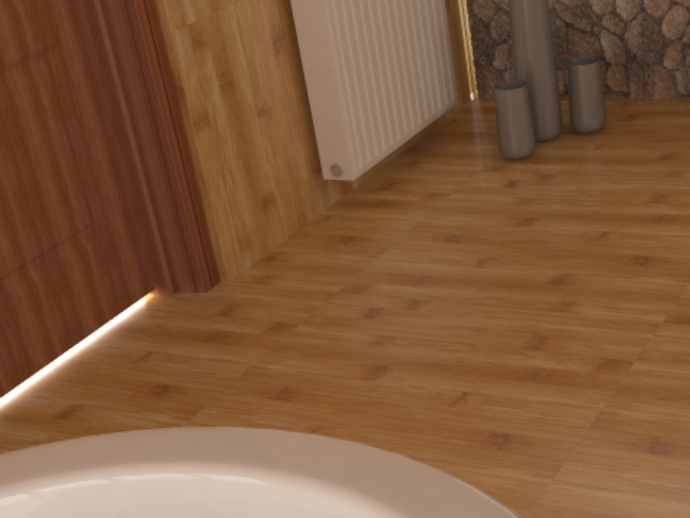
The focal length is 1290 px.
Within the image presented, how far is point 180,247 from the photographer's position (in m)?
3.31

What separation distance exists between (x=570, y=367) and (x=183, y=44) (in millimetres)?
1243

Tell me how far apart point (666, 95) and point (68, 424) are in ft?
7.49

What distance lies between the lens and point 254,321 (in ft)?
10.3

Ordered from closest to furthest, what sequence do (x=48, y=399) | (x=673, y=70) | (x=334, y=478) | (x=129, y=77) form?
(x=334, y=478), (x=48, y=399), (x=129, y=77), (x=673, y=70)

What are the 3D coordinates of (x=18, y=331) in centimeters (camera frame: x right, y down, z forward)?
(-74, 17, 296)

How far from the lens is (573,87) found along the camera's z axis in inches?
155

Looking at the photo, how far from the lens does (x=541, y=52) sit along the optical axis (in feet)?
12.7

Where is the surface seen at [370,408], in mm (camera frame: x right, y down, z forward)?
(52, 309, 2642)

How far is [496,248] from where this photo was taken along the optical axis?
10.8ft

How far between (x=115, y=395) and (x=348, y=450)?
180cm

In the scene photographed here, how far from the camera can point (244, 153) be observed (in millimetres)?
3401

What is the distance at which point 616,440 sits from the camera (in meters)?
2.37

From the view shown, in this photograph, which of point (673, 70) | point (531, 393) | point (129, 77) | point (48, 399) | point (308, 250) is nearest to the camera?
point (531, 393)

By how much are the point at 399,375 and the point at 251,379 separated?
339mm

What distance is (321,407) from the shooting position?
2683 mm

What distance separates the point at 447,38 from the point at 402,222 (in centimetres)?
78

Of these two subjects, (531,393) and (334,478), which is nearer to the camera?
(334,478)

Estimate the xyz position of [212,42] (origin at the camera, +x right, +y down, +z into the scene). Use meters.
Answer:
(-0.33, -0.53, 3.26)

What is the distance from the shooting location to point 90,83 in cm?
312

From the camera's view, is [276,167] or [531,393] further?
[276,167]

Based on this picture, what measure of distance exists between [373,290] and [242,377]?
0.47 meters

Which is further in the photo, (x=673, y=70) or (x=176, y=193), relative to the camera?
(x=673, y=70)
